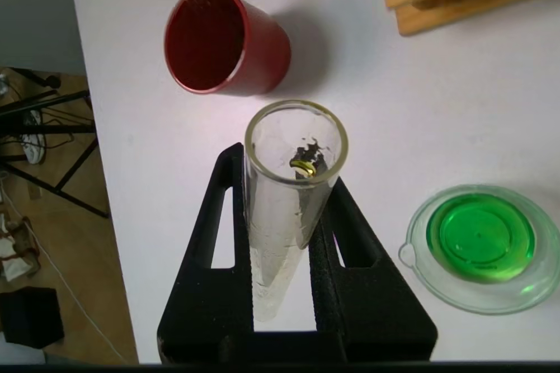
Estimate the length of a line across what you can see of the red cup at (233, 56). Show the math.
Real span: about 10.9 cm
Edges: (170, 15), (277, 84)
Apparent span = sqrt((277 - 170)^2 + (84 - 15)^2) = 127 px
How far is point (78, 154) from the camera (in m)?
1.80
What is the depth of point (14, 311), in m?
1.96
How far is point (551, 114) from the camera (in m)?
0.24
